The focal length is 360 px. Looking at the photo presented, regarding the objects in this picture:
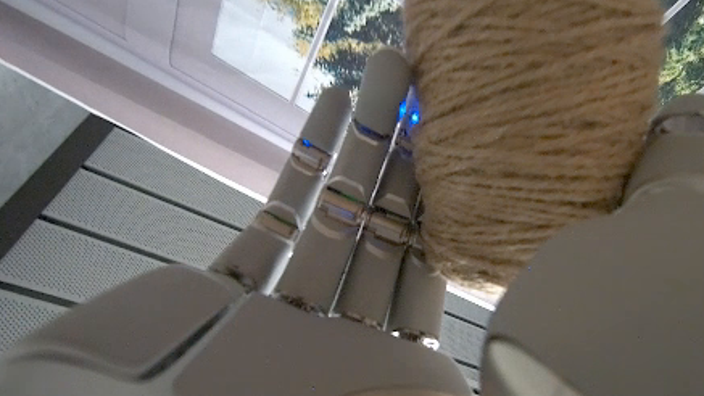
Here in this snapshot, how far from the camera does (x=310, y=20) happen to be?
48.5 cm

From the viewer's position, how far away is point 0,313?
1011 millimetres

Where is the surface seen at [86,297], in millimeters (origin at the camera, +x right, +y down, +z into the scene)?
(-738, 265, 1101)

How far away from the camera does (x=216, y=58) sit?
0.547 meters

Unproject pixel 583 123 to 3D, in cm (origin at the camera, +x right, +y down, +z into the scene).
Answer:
(5.4, -1.6, 7.9)

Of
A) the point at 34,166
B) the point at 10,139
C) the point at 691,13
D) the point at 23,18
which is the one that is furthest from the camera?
the point at 34,166

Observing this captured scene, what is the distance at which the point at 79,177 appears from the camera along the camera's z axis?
49.97 inches

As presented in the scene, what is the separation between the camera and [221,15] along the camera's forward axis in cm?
50.7

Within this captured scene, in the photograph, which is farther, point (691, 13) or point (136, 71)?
point (136, 71)

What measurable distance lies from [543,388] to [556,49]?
0.223 feet

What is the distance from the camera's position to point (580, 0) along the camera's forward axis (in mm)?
76

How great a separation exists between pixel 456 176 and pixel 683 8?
1.628 ft

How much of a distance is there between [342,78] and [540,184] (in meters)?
0.472

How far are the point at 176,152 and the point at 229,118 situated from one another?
0.131 meters

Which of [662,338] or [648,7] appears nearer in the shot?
[662,338]

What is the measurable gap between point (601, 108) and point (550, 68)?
0.015 meters

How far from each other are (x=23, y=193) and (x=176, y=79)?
0.914 meters

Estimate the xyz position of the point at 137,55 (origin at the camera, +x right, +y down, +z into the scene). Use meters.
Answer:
(-0.296, -0.182, 0.571)

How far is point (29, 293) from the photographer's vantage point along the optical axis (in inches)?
41.55

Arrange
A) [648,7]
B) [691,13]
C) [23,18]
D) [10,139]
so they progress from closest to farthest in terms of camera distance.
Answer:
[648,7], [691,13], [23,18], [10,139]

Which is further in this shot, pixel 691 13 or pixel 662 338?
pixel 691 13

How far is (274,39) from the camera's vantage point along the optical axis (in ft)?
1.675

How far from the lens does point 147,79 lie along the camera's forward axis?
0.597 metres
